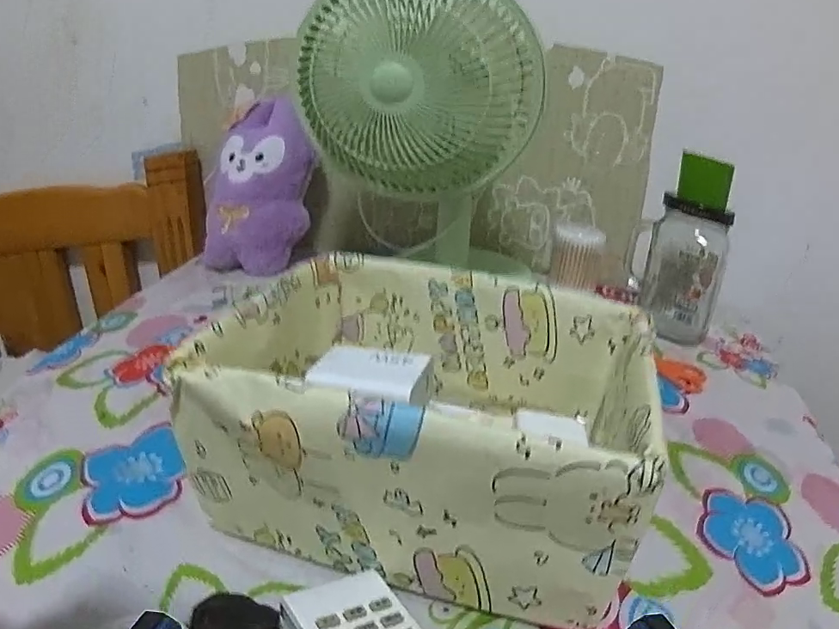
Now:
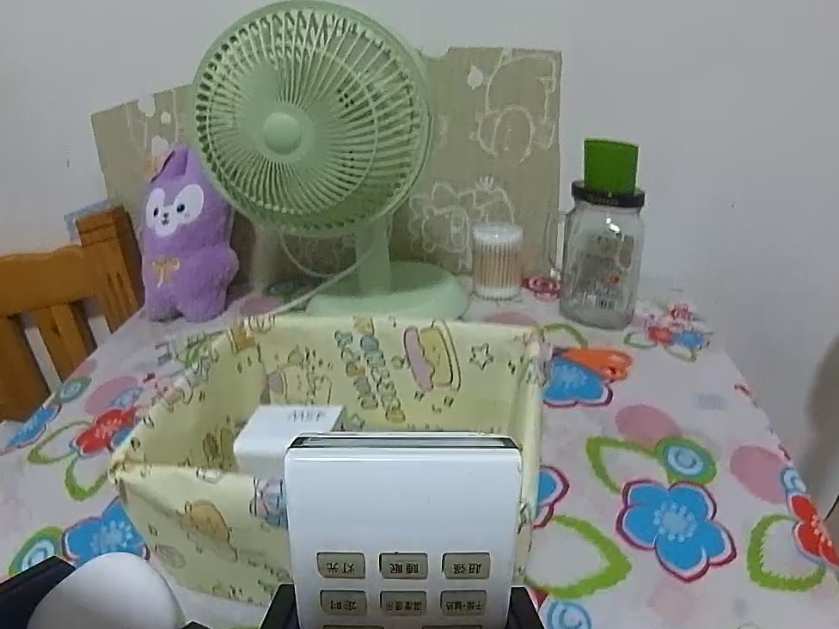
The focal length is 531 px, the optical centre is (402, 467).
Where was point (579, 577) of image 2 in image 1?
[661, 576]
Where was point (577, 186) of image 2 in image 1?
[669, 196]
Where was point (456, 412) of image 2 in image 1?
[544, 386]
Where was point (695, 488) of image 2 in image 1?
[771, 506]
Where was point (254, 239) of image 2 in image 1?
[326, 204]
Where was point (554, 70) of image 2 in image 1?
[654, 82]
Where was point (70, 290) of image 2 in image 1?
[125, 229]
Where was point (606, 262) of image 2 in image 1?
[686, 278]
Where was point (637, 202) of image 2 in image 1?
[726, 220]
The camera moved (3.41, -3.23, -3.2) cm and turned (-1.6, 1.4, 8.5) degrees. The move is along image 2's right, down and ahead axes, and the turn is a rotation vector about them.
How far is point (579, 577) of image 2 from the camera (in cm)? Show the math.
In image 1: (661, 576)
Lens distortion: too large to triangulate
Depth ≈ 28.2 cm
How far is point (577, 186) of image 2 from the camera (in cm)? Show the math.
In image 1: (669, 196)
Lens distortion: too large to triangulate
Depth ≈ 43.2 cm
